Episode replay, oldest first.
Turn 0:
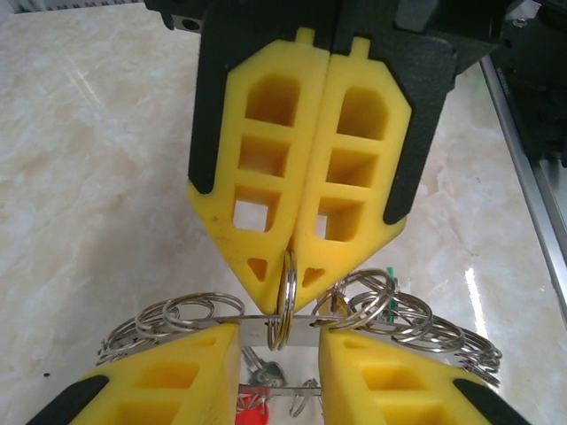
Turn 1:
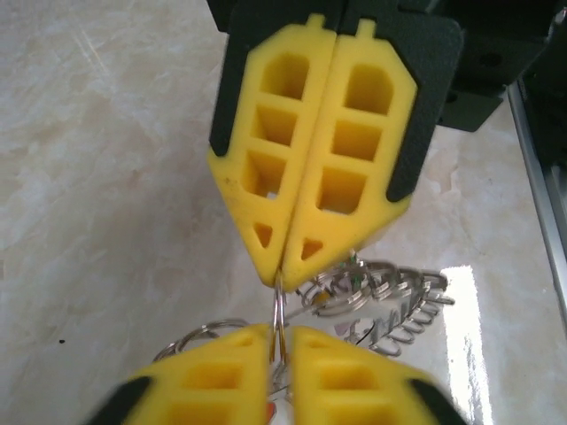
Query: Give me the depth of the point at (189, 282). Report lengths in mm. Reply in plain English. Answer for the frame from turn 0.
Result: Roughly 280 millimetres from the viewpoint.
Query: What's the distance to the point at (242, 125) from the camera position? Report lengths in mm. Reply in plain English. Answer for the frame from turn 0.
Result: About 73 millimetres.
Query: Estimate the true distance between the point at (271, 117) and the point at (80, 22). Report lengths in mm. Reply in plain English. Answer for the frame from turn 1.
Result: It's about 550 millimetres.
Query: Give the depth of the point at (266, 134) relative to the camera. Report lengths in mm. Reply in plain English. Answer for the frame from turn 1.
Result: The point at (266, 134) sits about 92 millimetres away.
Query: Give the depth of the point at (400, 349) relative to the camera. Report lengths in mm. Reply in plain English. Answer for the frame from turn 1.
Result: It's about 240 millimetres away.
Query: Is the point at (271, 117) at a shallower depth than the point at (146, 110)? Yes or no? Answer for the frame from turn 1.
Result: yes
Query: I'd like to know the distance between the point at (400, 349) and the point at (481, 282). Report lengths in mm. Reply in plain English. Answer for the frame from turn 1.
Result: The distance is about 82 millimetres.
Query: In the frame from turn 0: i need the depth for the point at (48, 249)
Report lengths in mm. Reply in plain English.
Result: 316 millimetres from the camera.
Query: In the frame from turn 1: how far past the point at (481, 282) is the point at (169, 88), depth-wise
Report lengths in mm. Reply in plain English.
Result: Estimated 140 millimetres.
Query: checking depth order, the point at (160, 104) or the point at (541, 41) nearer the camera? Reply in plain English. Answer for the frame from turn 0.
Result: The point at (541, 41) is closest.
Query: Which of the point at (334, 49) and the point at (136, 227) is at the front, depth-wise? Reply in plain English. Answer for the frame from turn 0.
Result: The point at (334, 49) is closer to the camera.
